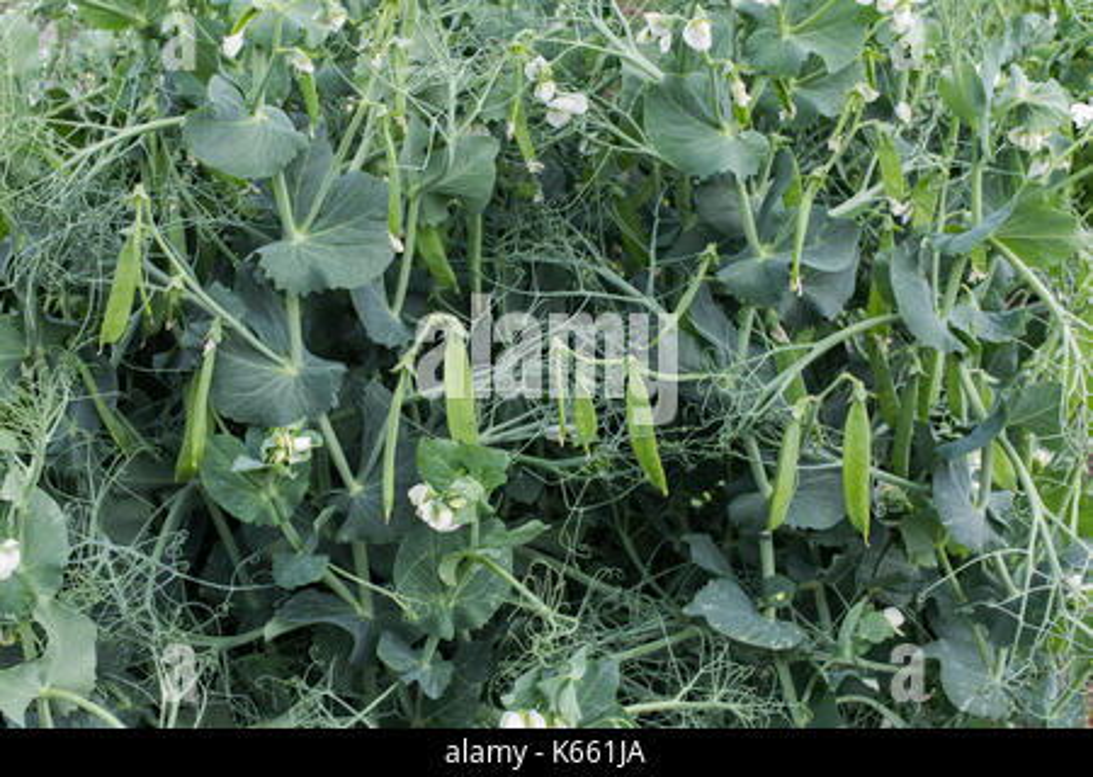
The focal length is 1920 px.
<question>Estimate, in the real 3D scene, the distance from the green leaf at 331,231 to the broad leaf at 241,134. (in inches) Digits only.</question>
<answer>2.5</answer>
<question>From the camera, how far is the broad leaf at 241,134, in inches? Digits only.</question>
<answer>33.3</answer>
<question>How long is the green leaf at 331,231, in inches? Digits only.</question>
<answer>2.6</answer>
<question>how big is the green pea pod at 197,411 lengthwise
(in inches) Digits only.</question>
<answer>2.9</answer>
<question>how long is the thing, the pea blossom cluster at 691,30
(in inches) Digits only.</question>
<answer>1.3</answer>
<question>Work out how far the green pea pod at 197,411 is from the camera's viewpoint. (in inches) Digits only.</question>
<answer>33.7</answer>
